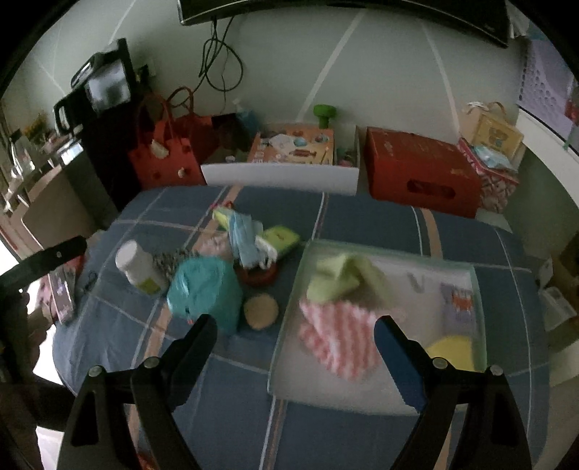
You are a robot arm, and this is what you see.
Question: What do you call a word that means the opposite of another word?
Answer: A word with the opposite meaning is called an antonym.

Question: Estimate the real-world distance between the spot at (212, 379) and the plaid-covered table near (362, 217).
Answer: 38.1 centimeters.

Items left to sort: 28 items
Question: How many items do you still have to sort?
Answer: 28 items

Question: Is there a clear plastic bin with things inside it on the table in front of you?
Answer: Yes, there is.

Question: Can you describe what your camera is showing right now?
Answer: A table with a dark checked cover holds a shallow clear bin of mixed items and a cluster of small objects, with a red handbag, boxes and a wall-mounted screen behind it.

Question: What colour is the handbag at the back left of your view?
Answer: The handbag is red.

